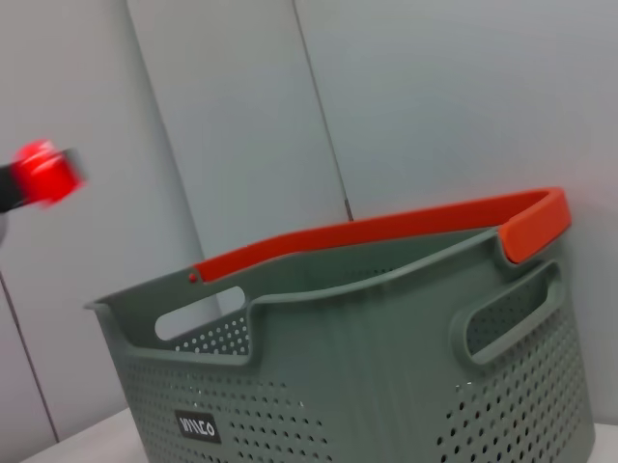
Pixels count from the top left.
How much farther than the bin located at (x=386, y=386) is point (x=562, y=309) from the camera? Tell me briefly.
Estimated 11.3 centimeters.
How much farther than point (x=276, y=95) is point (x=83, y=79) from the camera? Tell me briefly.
Estimated 21.1 centimeters.
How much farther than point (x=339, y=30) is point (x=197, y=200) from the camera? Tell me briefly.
Estimated 33.4 centimeters.
